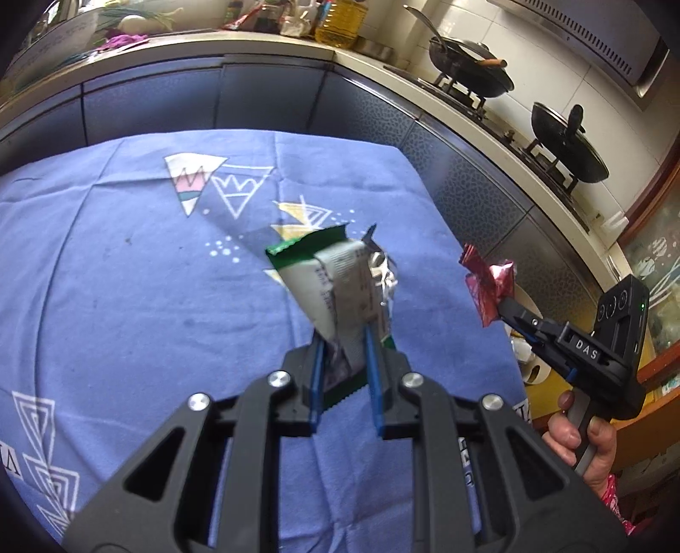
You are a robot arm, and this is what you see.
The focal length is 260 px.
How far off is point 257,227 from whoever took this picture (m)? 0.249 m.
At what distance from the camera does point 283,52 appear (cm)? Its depth is about 53.9 cm.
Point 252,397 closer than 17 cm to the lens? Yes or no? yes
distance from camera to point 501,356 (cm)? Roughly 26.3 cm.
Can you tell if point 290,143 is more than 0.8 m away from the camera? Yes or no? no
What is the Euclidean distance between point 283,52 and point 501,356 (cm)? roughly 85.2 cm
